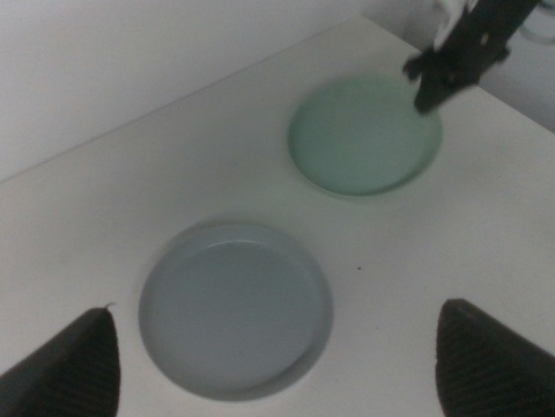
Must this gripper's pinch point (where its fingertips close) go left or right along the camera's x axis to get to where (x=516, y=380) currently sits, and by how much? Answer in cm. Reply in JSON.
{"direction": "right", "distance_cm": 3.9}

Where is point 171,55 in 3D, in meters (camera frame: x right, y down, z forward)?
(-0.140, -0.203, 0.691)

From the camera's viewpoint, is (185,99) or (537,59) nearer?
(185,99)

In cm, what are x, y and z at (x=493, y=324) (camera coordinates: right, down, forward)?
(4.2, 2.3, 10.3)

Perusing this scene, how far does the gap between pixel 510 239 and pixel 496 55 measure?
8.22 inches

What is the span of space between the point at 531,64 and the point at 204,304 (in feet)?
2.202

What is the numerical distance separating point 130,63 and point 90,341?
0.607 meters

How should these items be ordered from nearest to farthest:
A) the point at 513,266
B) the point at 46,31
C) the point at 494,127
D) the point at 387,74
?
the point at 46,31, the point at 513,266, the point at 494,127, the point at 387,74

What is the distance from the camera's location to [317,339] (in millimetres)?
515

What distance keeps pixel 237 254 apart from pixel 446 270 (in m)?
0.231

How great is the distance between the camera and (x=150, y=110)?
2.383 feet

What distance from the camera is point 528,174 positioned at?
0.685 metres

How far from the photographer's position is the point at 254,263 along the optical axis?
57.6 centimetres

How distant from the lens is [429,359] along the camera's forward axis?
1.696 feet

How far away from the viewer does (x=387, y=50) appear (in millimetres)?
852

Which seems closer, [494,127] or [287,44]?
[494,127]

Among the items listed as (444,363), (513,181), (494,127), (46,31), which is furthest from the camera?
(494,127)

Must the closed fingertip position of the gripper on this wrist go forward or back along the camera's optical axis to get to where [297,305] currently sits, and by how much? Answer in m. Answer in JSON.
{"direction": "forward", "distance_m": 0.423}

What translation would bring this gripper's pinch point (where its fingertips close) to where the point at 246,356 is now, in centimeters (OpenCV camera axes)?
(-2.9, 11.1, 38.4)

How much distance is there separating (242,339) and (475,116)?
47.4 cm

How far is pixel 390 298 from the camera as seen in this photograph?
559 millimetres

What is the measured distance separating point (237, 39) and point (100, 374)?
710 millimetres

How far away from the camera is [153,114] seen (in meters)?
0.739

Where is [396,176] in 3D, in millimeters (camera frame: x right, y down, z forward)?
(151, -41, 675)

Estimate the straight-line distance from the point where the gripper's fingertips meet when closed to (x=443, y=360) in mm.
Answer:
37

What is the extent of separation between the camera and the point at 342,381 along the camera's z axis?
1.631 feet

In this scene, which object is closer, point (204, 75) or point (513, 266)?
point (513, 266)
